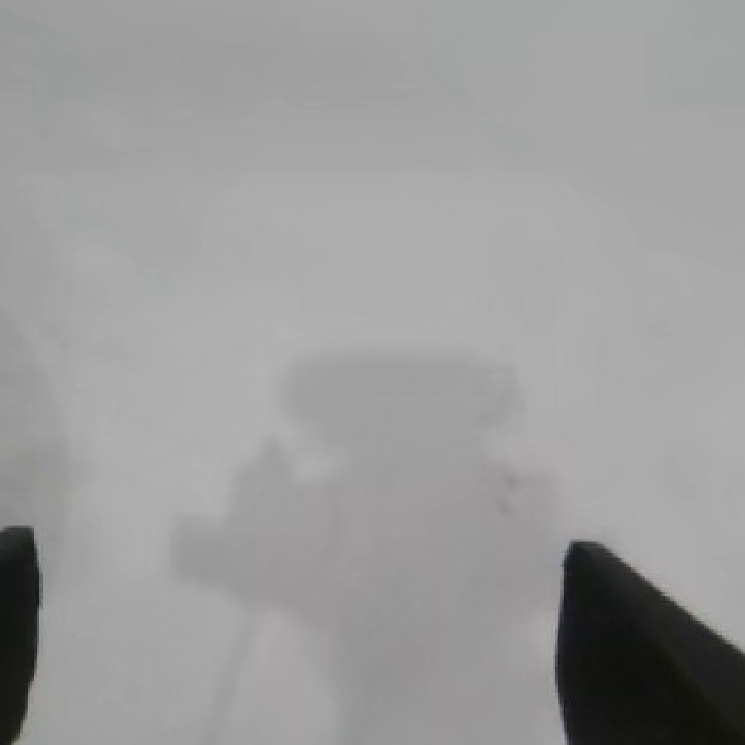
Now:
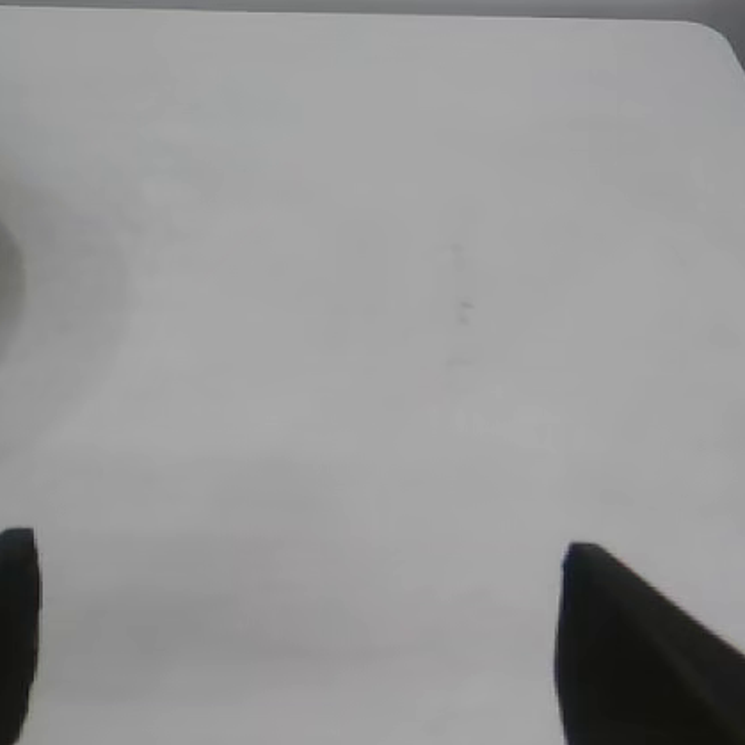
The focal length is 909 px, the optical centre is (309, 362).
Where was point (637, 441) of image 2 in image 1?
hidden
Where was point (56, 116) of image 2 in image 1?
[43, 234]
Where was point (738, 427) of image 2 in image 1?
hidden
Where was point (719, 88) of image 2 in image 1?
out of view
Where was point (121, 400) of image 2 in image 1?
[130, 654]
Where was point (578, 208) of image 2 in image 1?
[607, 379]
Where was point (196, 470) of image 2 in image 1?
[203, 744]
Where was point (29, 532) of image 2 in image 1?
on the gripper
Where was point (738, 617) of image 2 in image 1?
out of view
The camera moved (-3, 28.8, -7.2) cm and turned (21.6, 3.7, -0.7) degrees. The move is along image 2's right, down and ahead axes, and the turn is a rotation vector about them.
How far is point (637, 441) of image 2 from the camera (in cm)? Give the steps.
In image 1: hidden, so can't triangulate
Estimated depth ≈ 43.1 cm
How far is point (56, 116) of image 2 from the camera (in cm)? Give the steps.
In image 1: (43, 234)
Lens distortion: small
Without the rotation = (43, 234) rotated by (-21.6, -3.7, 0.7) degrees = (-29, 579)
Disparity in y = 579 - 116 = 463 px
Pixels from centre = 579 - 362 = 217 px
Depth = (focal length × move down - pixels from centre × move ahead) / disparity = (909 × 28.8 - 217 × (-7.2)) / 463 = (26179.2 - (-1562.4)) / 463 = 27741.6 / 463 = 59.9 cm
